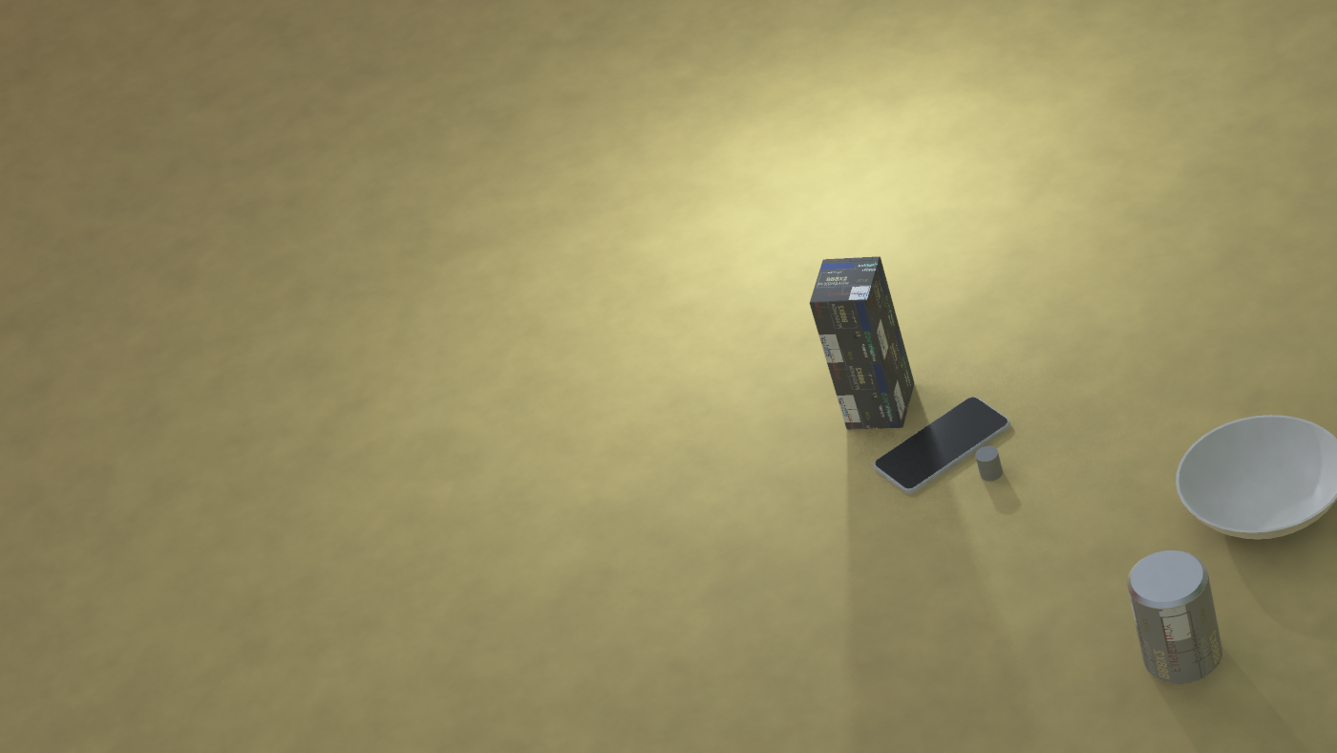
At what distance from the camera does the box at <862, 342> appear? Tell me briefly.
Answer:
The camera is 2.84 m from the box at <862, 342>.
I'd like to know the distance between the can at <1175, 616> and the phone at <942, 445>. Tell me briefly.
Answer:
Best guess: 0.45 m.
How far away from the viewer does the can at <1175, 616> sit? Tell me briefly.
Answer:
Close to 2.47 m.
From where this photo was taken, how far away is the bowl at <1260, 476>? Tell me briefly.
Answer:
The bowl at <1260, 476> sits about 2.71 m away.
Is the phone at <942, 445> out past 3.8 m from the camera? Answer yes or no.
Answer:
no
